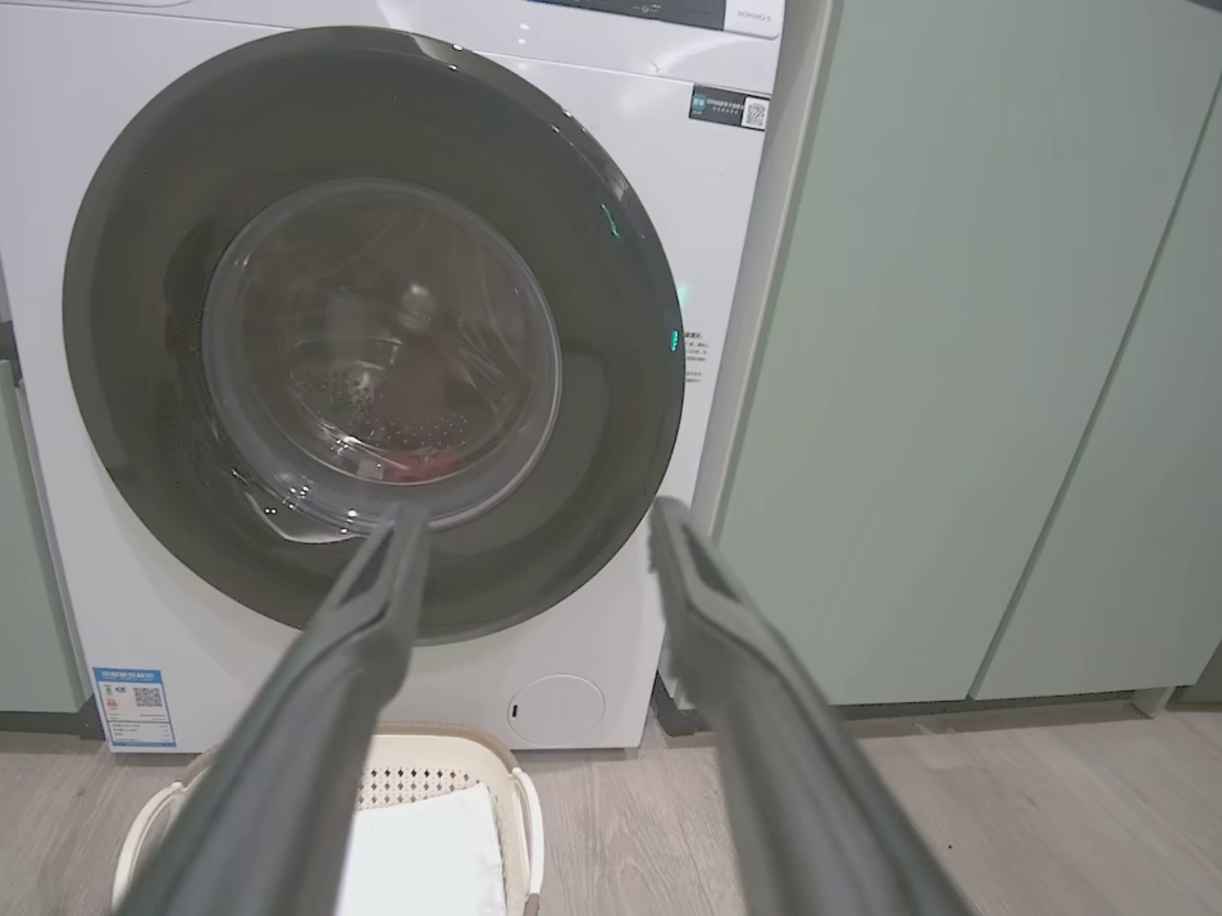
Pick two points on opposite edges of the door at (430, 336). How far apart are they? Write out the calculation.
Physical size ≈ 49.4 cm
Opposite edges: (65, 302), (683, 361)
Size in pixels = sqrt((683 - 65)^2 + (361 - 302)^2) = 621 px
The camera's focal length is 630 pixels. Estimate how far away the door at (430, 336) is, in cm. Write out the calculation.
Depth = focal length * physical size / size in pixels = 630 * 49.4 / 621 = 50.1 cm
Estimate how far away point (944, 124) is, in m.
0.545
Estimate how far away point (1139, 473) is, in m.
0.730
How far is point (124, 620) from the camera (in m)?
0.620
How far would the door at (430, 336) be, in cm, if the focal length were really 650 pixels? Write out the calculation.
Depth = focal length * physical size / size in pixels = 650 * 49.4 / 621 = 51.7 cm
